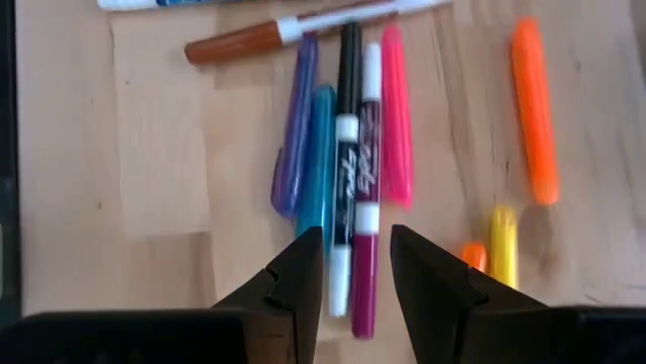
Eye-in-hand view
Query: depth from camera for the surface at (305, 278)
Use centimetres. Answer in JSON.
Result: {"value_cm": 7.0}
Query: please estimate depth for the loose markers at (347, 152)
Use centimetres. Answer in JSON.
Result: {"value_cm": 15.2}
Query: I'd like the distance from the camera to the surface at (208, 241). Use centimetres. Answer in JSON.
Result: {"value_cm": 16.0}
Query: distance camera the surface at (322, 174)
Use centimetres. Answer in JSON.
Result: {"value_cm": 15.1}
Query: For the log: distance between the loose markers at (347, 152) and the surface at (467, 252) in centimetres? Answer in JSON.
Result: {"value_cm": 7.3}
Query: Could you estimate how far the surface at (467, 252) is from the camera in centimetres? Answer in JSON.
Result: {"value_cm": 15.2}
